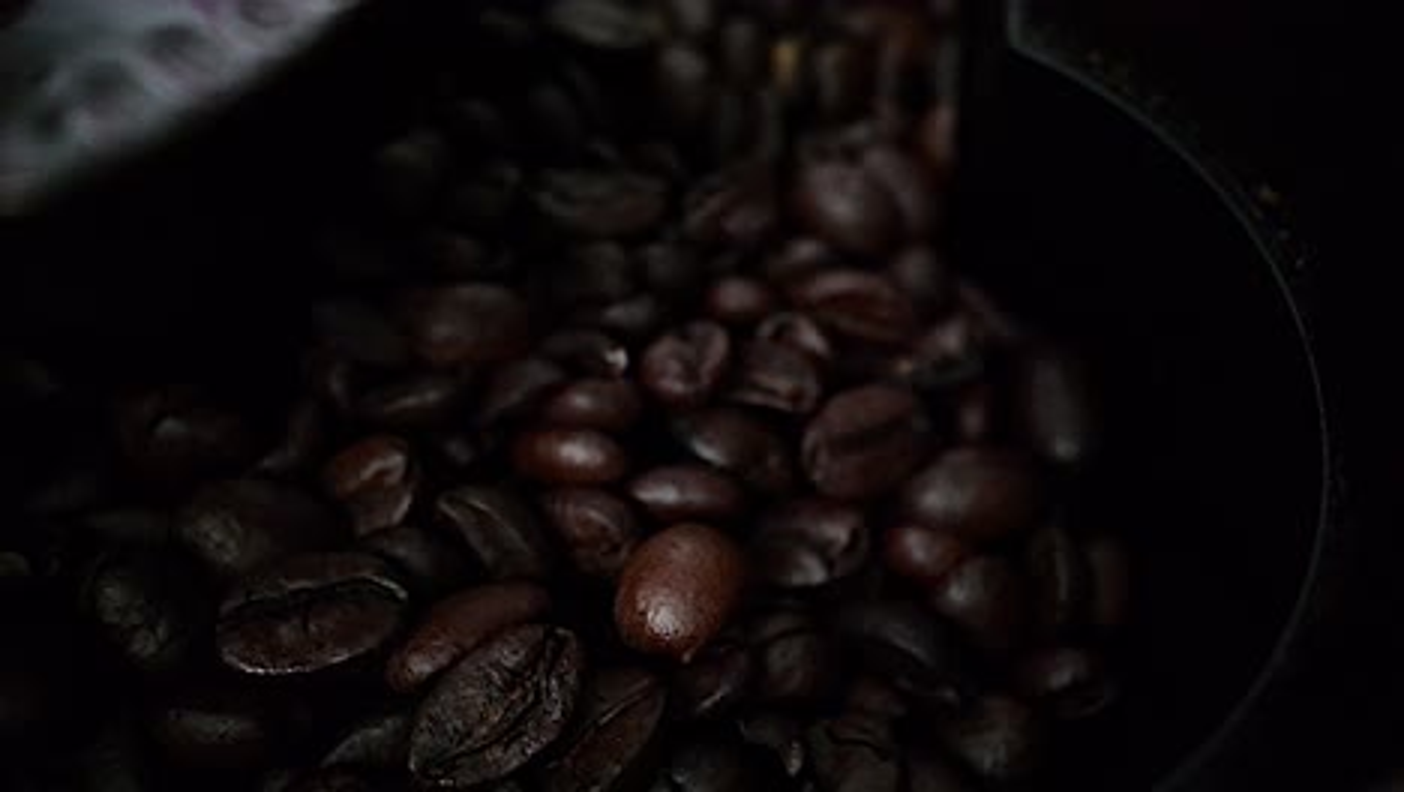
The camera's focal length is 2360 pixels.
**Question:** The roasted coffee bean @ (310, 613) width (m)?
**Answer:** 0.007 m

**Question:** The roasted coffee bean @ (310, 613) length (m)?
**Answer:** 0.011 m

